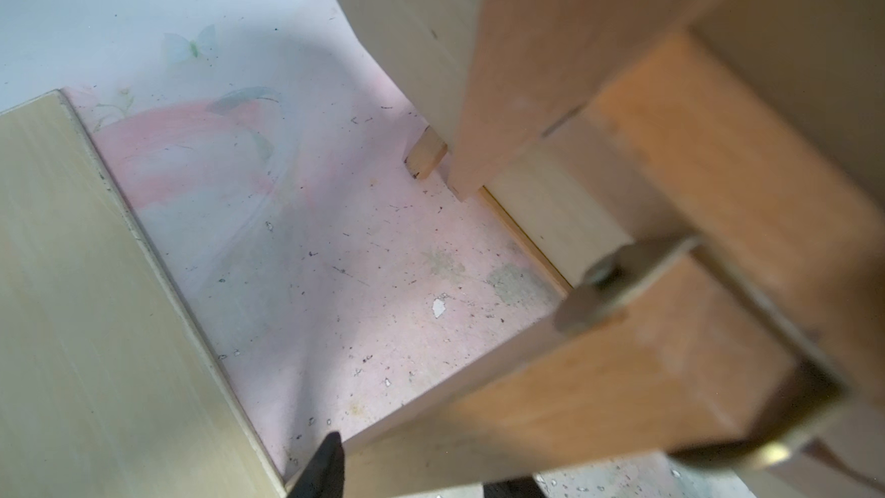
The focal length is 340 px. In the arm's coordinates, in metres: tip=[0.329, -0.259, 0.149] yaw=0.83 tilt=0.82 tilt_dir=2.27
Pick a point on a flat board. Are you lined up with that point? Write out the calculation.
Flat board: pixel (44, 311)
Where the gripper would land if lowered straight down: (385, 399)
Gap right in the image: about -0.212 m
Gap up in the image: about 0.051 m
Image right, in the arm's axes = (cos(yaw), sin(yaw)) = (cos(0.83), sin(0.83)) = (0.675, 0.738)
Image up, in the arm's axes = (-sin(yaw), cos(yaw)) = (-0.738, 0.675)
Move = gap right * image right + gap up * image up = -0.212 * (0.675, 0.738) + 0.051 * (-0.738, 0.675) = (-0.181, -0.122) m
New position = tip + move = (0.329, -0.259) + (-0.181, -0.122) = (0.148, -0.381) m
Length of the move = sqrt((-0.181)^2 + (-0.122)^2) = 0.218 m
Lined up (within 0.02 m)? 0.218 >= 0.02, so no
